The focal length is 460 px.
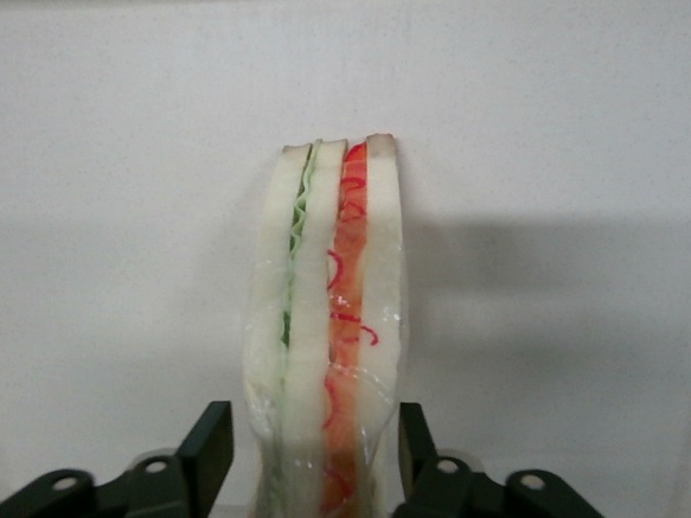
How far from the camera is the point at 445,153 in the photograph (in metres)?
0.190

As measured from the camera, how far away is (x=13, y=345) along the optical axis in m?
0.228

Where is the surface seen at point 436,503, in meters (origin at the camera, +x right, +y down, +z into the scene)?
(0.019, 0.052, 0.095)

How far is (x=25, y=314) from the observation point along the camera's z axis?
22.4 cm

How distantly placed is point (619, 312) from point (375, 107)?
13.8 centimetres

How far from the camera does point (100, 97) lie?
0.648ft

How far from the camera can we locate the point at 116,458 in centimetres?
23.9

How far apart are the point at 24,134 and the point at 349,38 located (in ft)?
0.482

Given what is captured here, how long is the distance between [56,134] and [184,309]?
0.308 feet

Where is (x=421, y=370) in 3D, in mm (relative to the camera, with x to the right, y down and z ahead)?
(35, 52, 212)

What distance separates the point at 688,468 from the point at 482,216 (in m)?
0.157

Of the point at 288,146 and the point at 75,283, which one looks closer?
the point at 288,146

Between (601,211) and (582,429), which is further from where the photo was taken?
(582,429)

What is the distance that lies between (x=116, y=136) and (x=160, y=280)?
0.214 feet

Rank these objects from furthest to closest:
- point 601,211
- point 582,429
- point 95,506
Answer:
1. point 582,429
2. point 601,211
3. point 95,506

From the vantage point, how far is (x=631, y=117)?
181 millimetres

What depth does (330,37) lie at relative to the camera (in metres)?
0.184

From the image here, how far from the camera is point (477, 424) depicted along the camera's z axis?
21.6 cm

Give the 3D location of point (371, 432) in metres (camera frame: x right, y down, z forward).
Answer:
(0.007, 0.048, 0.125)

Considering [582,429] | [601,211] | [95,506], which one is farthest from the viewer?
[582,429]

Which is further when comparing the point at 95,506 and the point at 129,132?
the point at 129,132

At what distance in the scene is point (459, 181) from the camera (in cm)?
19.2

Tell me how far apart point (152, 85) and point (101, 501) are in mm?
158
